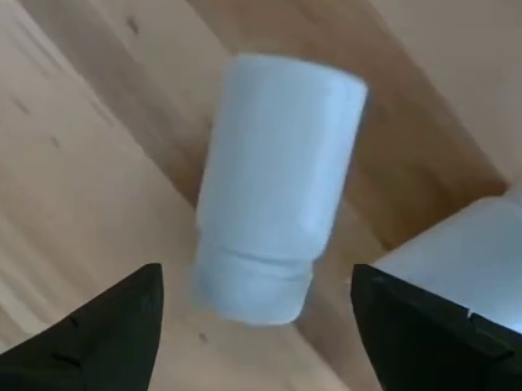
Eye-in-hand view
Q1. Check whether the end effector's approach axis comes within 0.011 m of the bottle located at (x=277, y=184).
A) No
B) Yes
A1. A

